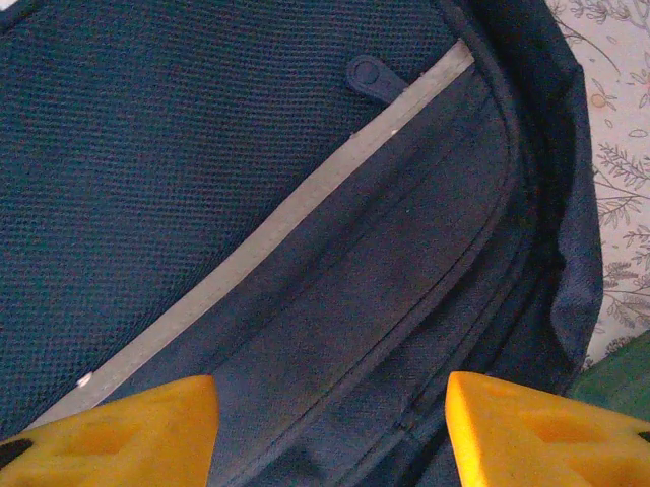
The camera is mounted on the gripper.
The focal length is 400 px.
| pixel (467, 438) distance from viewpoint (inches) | 3 |
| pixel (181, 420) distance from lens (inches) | 3 |
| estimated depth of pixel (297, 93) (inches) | 5 |
